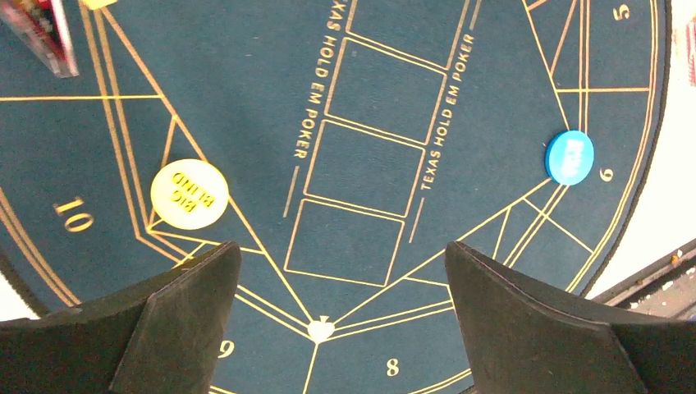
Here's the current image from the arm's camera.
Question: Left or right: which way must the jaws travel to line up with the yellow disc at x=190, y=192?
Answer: left

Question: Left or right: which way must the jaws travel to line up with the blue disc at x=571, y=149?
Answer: right

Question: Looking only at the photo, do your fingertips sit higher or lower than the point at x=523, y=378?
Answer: higher

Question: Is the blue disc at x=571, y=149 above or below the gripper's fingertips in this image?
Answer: above

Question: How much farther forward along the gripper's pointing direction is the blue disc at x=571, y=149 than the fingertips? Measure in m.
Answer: 0.163

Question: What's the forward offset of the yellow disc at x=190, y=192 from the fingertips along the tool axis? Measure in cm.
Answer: 8.3

